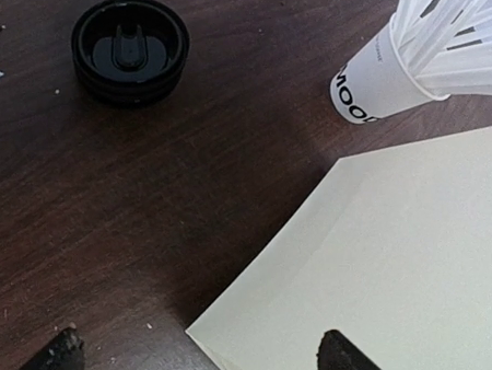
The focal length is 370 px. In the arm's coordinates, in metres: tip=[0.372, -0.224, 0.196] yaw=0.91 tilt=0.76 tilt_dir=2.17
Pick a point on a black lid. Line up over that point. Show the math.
Black lid: pixel (130, 41)
Going straight down, the gripper lands at: (132, 298)
Error right in the image ≈ -0.017 m
Error up in the image ≈ 0.197 m
Image right, in the arm's axes = (cos(yaw), sin(yaw)) = (cos(0.91), sin(0.91)) = (0.614, 0.790)
Image up, in the arm's axes = (-sin(yaw), cos(yaw)) = (-0.790, 0.614)
Move = error right × image right + error up × image up = -0.017 × (0.614, 0.790) + 0.197 × (-0.790, 0.614) = (-0.166, 0.108) m
Target = tip + move = (0.372, -0.224) + (-0.166, 0.108) = (0.206, -0.116) m
Length of the move = √((-0.166)² + 0.108²) = 0.198 m
Lined up to begin with (within 0.02 m)? 0.198 ≥ 0.02, so no
